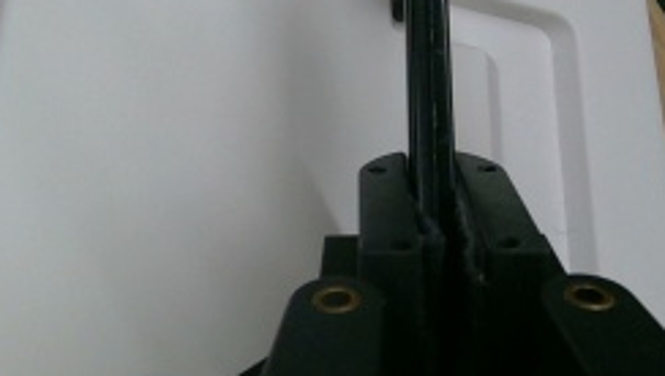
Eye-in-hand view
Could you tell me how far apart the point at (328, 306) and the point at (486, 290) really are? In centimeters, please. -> distance from the point at (328, 306) to the point at (486, 290) is roughly 2.1 centimeters
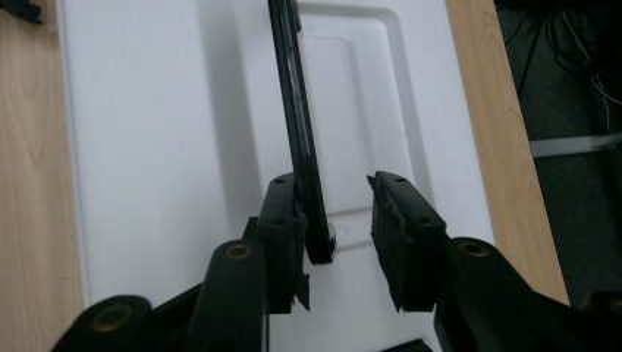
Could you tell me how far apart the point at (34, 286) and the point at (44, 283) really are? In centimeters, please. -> distance from the point at (34, 286) to the point at (44, 283) is roughly 0.6 centimeters
